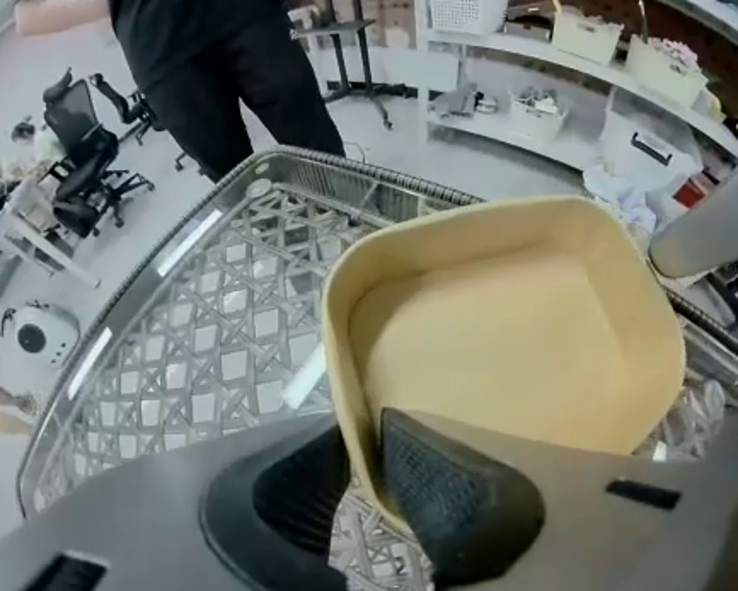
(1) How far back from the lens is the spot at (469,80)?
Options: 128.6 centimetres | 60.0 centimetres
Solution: 128.6 centimetres
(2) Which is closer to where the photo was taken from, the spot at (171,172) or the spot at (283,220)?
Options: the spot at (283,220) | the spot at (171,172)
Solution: the spot at (283,220)
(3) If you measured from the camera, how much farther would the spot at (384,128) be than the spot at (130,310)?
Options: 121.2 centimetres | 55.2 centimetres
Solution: 121.2 centimetres
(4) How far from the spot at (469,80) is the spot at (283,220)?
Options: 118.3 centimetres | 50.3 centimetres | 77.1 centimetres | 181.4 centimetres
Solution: 181.4 centimetres
